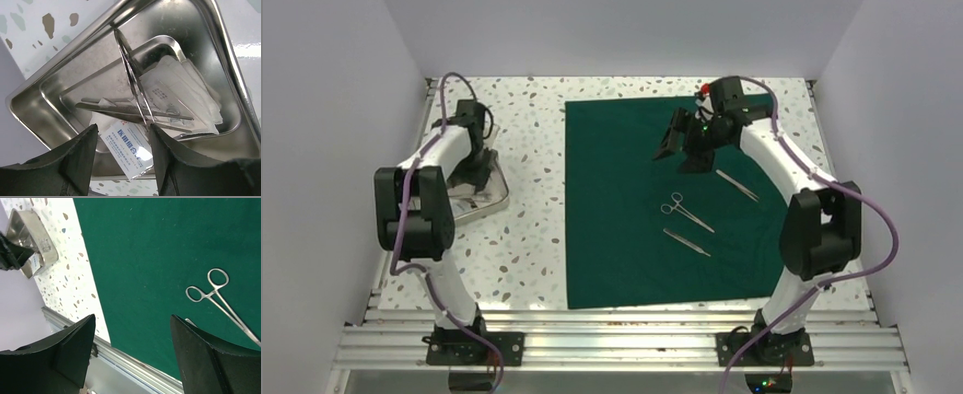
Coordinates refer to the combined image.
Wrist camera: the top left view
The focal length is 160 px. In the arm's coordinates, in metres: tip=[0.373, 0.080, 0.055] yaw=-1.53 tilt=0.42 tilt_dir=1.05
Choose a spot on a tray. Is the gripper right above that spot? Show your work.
Tray: pixel (24, 104)
Going straight down, the gripper lands at: (135, 106)
Offset right in the picture ~ -0.144 m
Offset up in the picture ~ -0.021 m
Picture right, in the arm's axes = (cos(yaw), sin(yaw)) = (cos(-1.53), sin(-1.53)) = (0.041, -0.999)
Picture up, in the arm's axes = (-sin(yaw), cos(yaw)) = (0.999, 0.041)
Move = offset right * picture right + offset up * picture up = -0.144 * (0.041, -0.999) + (-0.021) * (0.999, 0.041) = (-0.027, 0.143) m
Goal = tip + move = (0.373, 0.080) + (-0.027, 0.143) = (0.346, 0.223) m
Length of the move = sqrt((-0.027)**2 + 0.143**2) = 0.146 m
Lined up (within 0.02 m)? 0.146 >= 0.02, so no
